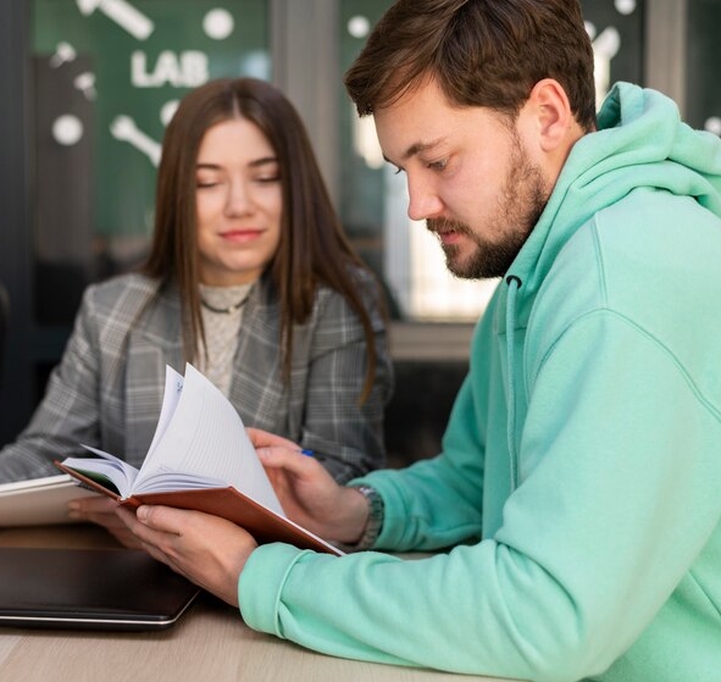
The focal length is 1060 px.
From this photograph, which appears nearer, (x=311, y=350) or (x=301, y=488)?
(x=301, y=488)

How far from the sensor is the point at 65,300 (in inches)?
121

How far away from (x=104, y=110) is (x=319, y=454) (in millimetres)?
1662

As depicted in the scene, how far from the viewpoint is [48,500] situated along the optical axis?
4.15ft

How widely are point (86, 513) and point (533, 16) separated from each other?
31.5 inches

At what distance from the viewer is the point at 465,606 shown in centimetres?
84

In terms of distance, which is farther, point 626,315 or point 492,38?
point 492,38

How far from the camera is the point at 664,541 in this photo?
2.79ft

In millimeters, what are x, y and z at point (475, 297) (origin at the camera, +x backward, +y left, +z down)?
(-3085, -335, -128)

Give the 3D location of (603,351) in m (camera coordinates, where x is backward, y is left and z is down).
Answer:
(-0.84, -0.19, 0.01)

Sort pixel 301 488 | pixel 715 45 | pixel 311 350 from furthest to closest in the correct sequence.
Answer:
pixel 715 45 → pixel 311 350 → pixel 301 488

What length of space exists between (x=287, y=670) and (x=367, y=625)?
0.25 feet

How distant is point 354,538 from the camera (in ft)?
4.26

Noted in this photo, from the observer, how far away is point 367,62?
1.13m

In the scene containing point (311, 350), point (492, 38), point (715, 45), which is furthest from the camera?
point (715, 45)

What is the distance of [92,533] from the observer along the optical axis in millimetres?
1345

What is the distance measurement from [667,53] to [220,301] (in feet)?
5.50

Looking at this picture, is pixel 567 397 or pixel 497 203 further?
pixel 497 203

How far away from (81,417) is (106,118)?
141 cm

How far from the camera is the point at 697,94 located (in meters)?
3.03

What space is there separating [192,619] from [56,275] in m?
2.24

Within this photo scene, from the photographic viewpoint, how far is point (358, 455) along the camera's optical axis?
1.80 metres

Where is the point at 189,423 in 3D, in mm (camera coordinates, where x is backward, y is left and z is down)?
(-1018, 165, 80)
